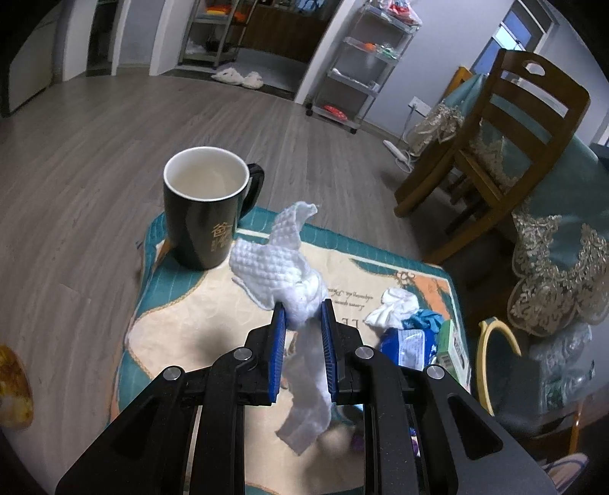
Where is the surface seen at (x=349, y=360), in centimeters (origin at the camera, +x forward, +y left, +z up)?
(7.7, -1.6, -3.9)

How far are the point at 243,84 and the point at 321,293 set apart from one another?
1.65 meters

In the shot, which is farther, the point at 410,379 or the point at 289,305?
the point at 289,305

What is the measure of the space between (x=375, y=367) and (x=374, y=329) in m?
0.25

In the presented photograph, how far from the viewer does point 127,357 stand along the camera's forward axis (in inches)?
6.47

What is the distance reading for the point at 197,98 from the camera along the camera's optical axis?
983mm

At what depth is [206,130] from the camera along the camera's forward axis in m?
0.82

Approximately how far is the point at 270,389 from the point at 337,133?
4.603ft

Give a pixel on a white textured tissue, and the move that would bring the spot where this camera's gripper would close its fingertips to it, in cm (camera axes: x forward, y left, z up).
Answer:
(279, 263), offset (-1.3, 1.3, 2.9)

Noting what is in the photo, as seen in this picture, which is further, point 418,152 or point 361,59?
point 361,59

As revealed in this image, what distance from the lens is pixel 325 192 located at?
0.84 metres

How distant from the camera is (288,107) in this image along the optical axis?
125.3cm

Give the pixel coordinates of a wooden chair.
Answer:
(506, 126)

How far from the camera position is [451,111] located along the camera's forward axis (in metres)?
0.65

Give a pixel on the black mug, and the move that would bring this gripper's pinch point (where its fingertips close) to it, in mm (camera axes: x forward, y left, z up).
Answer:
[207, 206], offset (45, 79, 71)

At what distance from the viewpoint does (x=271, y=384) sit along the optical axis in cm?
6.6

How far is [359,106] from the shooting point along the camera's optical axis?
1.30 m

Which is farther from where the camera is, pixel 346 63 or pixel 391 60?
pixel 346 63

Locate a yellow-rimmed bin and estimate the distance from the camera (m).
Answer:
[495,350], 0.351 m

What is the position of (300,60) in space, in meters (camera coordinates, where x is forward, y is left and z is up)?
(2.340, 0.068, 2.513)

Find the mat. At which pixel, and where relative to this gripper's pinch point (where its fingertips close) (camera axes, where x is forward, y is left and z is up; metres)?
(182, 316), offset (0.083, 0.128, -0.033)

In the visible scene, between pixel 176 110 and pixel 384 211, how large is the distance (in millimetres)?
1076
